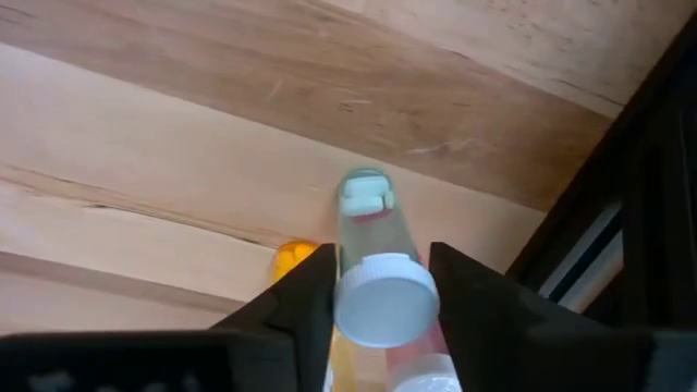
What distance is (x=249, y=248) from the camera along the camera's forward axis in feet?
0.504

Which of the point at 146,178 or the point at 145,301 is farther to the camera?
the point at 145,301

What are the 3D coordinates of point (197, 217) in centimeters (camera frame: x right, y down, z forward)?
(-6.4, 0.9, 14.3)

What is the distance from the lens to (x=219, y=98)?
119 mm

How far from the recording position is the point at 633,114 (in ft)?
0.422

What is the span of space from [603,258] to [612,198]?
0.028 metres

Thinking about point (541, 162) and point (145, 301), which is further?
point (145, 301)

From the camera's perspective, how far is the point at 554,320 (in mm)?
61

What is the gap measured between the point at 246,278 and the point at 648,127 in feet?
0.556

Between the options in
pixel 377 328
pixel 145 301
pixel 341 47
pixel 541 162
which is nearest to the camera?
pixel 377 328

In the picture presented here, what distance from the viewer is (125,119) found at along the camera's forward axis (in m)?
0.120

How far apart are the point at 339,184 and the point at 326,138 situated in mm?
20

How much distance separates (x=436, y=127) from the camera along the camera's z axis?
0.428 ft

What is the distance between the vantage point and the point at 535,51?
0.389ft

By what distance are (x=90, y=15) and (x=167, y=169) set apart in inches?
2.04

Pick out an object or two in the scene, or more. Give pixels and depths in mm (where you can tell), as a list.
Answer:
- white cap [386,299]: 82 mm
- orange-yellow bottle [294,259]

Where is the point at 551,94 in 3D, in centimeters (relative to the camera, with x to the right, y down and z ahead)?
(7.1, -3.7, 12.7)

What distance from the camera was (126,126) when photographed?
0.121 m
